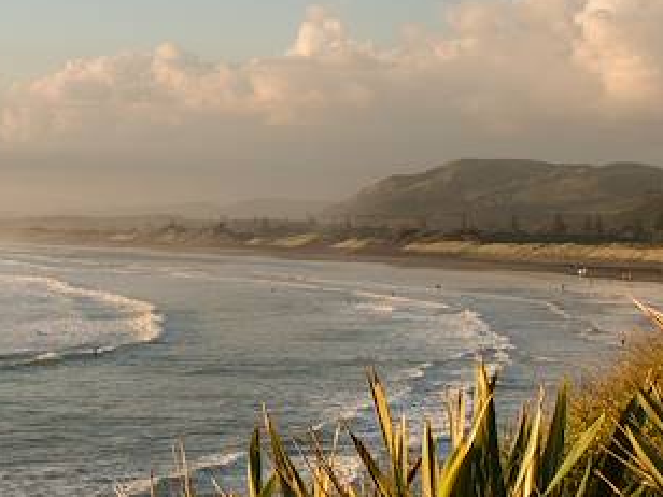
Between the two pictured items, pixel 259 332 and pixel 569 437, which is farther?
pixel 259 332

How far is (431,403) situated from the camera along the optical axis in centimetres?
1970

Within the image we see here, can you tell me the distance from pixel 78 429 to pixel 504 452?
11.7 m

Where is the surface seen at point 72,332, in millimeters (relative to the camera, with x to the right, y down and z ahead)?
(-6380, 2071, 31344)

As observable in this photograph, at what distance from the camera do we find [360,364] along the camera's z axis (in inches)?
1003

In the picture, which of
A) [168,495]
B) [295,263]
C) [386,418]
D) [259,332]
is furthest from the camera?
[295,263]

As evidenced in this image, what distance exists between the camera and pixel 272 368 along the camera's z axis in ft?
79.9

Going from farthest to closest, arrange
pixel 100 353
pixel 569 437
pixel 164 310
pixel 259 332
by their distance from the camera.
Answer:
pixel 164 310 → pixel 259 332 → pixel 100 353 → pixel 569 437

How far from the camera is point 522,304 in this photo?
43122 mm

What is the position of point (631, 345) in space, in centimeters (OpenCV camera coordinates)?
(385, 125, 1703)

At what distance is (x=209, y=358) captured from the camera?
2620 centimetres

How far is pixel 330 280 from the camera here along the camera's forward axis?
5654 cm

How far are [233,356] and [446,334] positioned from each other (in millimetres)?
7326

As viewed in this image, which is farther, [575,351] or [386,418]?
[575,351]

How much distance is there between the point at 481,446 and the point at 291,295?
39.7 meters

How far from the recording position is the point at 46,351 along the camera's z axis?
27.0 m

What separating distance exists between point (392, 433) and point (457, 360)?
20665 millimetres

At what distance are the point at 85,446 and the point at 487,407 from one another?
39.3ft

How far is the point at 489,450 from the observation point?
221 inches

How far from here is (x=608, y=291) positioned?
50033mm

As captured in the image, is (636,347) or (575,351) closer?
(636,347)

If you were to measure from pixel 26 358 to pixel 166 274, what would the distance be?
3554 centimetres

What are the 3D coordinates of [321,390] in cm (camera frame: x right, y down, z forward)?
(-17, 236, 2149)
